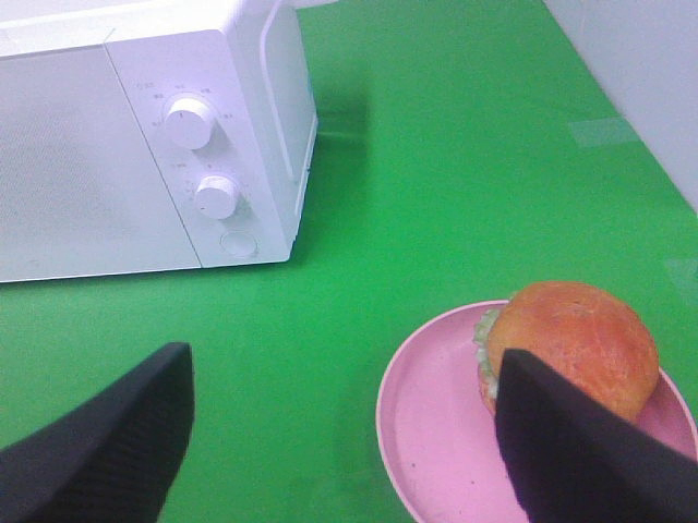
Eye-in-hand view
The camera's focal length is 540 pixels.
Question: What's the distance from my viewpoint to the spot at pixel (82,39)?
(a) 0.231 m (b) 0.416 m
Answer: (b) 0.416 m

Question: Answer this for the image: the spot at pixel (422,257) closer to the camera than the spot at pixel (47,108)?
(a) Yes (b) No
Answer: (b) No

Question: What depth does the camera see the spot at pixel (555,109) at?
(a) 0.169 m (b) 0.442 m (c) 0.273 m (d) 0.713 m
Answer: (d) 0.713 m

